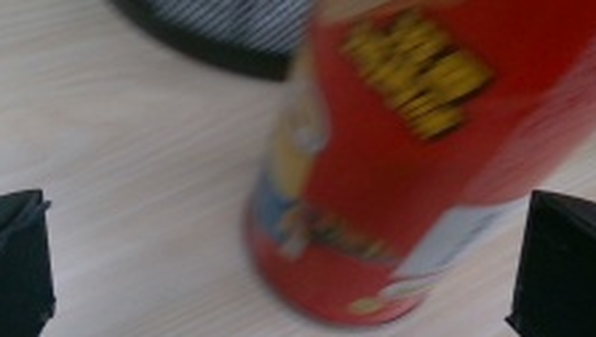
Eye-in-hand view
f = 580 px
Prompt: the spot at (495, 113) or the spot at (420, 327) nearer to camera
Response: spot at (495, 113)

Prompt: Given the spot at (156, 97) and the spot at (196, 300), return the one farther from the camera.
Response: spot at (156, 97)

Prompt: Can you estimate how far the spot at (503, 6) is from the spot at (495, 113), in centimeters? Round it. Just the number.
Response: 2

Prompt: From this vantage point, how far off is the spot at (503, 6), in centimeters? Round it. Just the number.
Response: 9

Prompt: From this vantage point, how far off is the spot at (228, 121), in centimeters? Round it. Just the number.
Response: 23

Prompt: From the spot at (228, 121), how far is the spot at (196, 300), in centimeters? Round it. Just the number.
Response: 8

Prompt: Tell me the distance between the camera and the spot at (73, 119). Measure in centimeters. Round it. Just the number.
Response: 21

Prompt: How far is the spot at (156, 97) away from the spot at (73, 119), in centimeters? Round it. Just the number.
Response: 3

